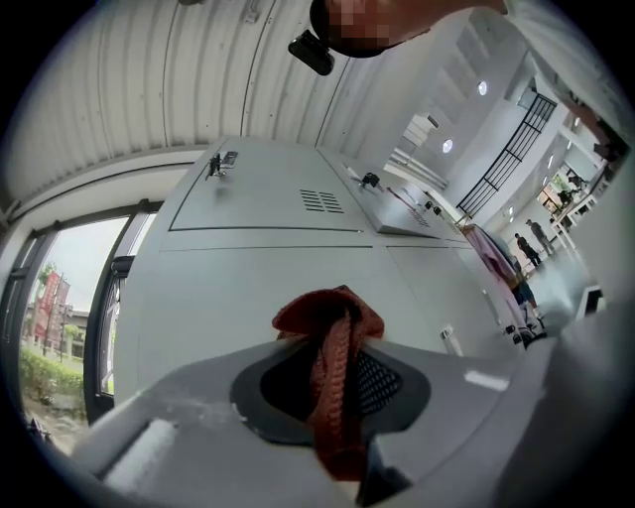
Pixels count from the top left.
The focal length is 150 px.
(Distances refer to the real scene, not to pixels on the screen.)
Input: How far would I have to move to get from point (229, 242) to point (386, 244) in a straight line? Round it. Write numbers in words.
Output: Nine inches.
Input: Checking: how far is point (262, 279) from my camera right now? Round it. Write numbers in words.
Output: Five inches.
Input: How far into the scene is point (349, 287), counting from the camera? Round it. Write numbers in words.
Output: Six inches.
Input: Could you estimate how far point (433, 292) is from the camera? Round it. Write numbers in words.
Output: Eight inches.
